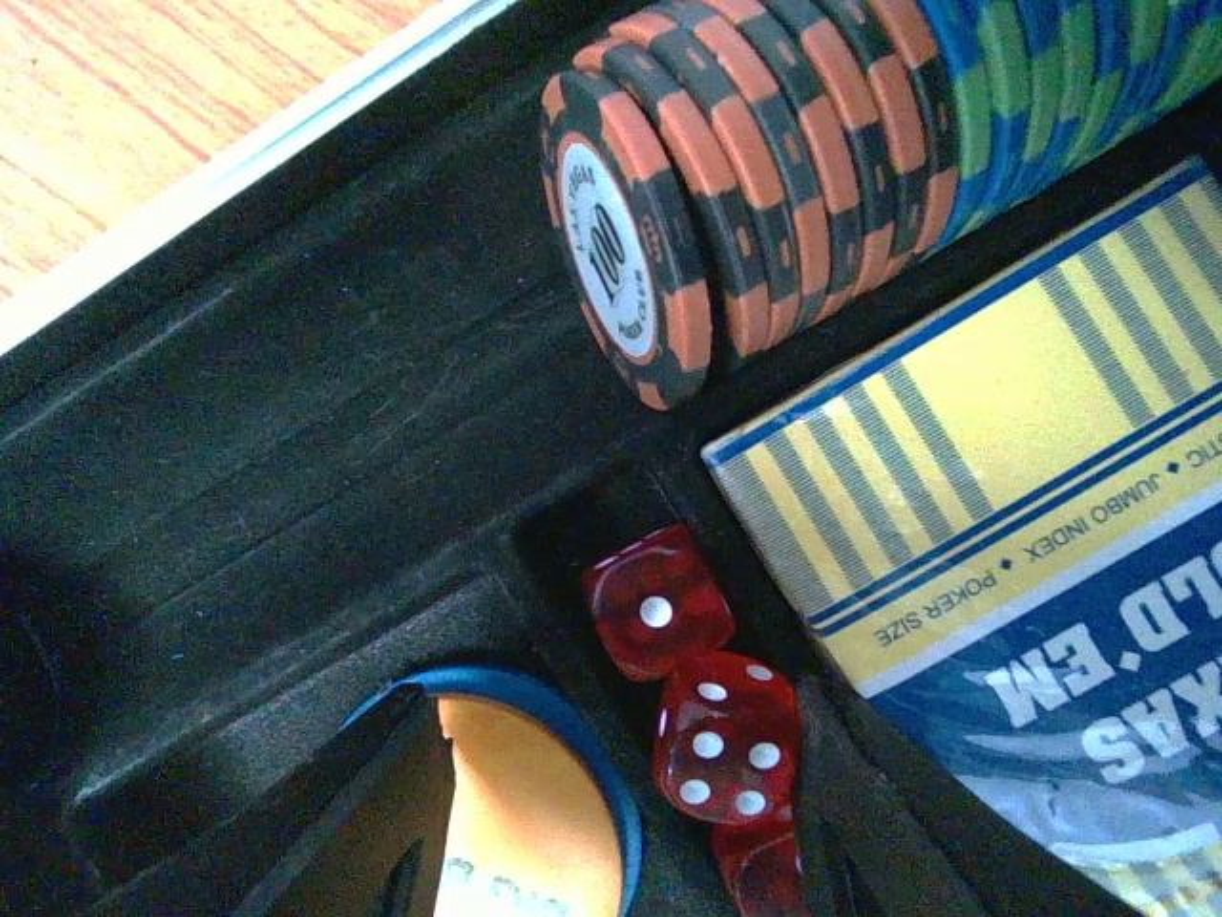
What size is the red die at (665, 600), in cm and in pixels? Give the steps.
Actual span ~ 1.6 cm
Edge pixels: (601, 634), (711, 577)
Span in the image = sqrt((711 - 601)**2 + (634 - 577)**2) = 124 px
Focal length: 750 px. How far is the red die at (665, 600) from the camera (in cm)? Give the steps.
Depth = focal length * actual span / span in the image = 750 * 1.6 / 124 = 9.7 cm
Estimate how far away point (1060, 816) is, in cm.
8.4
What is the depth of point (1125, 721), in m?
0.083
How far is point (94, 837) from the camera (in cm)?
10.2
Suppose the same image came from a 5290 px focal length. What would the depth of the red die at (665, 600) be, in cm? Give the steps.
Depth = focal length * actual span / span in the image = 5290 * 1.6 / 124 = 68.3 cm
